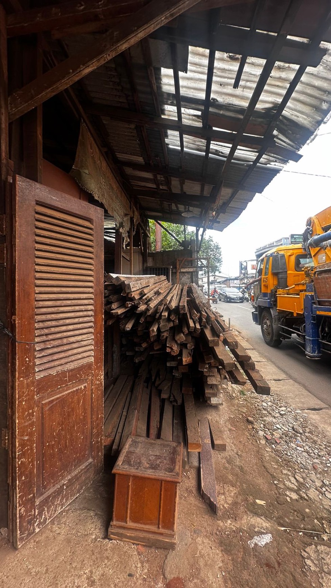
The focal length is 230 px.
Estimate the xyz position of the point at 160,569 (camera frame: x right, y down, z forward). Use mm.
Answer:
(-39, 2011, 1667)

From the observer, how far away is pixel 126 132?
344 cm

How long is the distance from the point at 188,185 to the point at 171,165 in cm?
88

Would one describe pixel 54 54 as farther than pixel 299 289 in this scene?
No

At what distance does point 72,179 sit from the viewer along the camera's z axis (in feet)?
9.57

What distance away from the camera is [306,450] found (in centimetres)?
304

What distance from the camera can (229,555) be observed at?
1788 mm

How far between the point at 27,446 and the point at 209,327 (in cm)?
202

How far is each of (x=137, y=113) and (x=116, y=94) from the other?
0.30m

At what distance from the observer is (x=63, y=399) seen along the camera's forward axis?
2.00 m

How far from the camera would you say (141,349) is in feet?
10.2

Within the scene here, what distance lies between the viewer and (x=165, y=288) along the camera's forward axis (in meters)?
4.50

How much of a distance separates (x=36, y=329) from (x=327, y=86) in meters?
3.52

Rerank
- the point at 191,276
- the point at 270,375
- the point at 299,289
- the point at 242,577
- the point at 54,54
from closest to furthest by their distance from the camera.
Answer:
the point at 242,577, the point at 54,54, the point at 270,375, the point at 299,289, the point at 191,276

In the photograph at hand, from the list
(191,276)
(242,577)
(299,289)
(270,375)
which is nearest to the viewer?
(242,577)

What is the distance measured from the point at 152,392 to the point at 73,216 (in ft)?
8.42

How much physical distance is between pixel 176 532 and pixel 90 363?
1.59 metres

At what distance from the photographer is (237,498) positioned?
2.29 meters

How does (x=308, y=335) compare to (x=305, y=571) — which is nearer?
(x=305, y=571)

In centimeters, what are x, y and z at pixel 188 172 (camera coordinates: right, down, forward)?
(44, -234, 440)

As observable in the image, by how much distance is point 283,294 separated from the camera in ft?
22.8

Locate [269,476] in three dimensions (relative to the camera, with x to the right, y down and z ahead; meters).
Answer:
(1.19, 2.09, 2.61)
